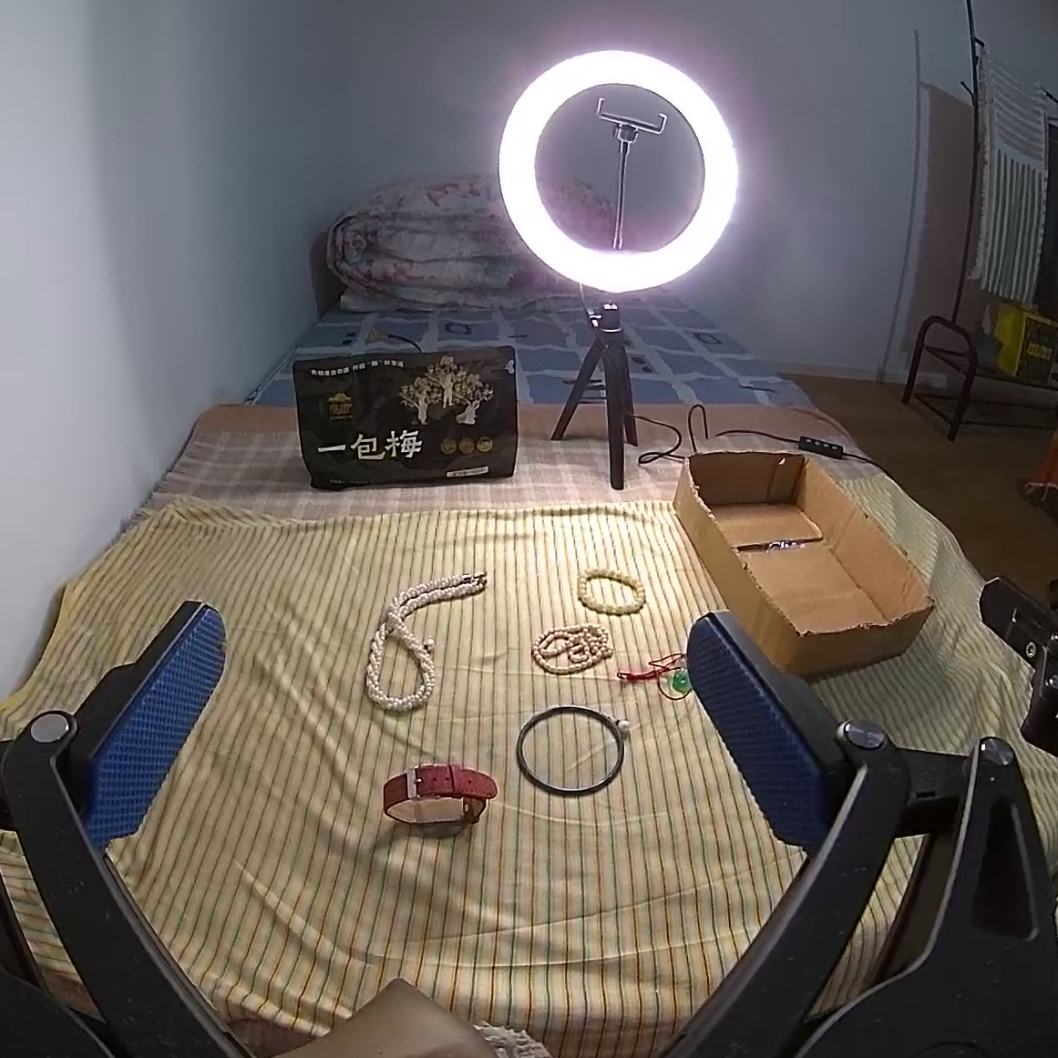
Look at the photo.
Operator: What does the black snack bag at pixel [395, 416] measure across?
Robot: roughly 144 millimeters
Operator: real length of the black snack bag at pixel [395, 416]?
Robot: roughly 236 millimeters
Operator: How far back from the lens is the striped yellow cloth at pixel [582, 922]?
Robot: roughly 220 millimeters
